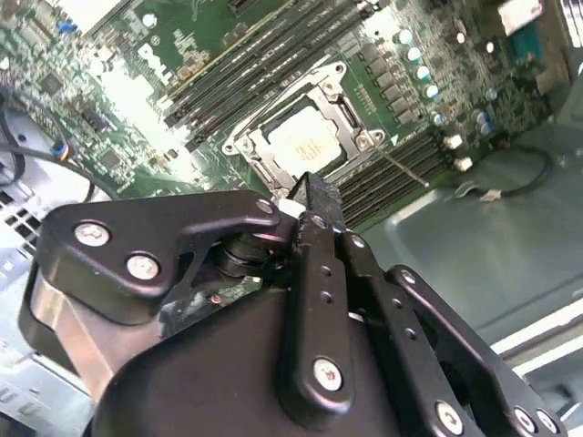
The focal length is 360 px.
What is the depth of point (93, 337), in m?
0.066
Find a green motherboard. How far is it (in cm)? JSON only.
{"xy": [175, 96], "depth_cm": 23.7}
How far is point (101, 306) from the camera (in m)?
0.069
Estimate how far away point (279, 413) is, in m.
0.062
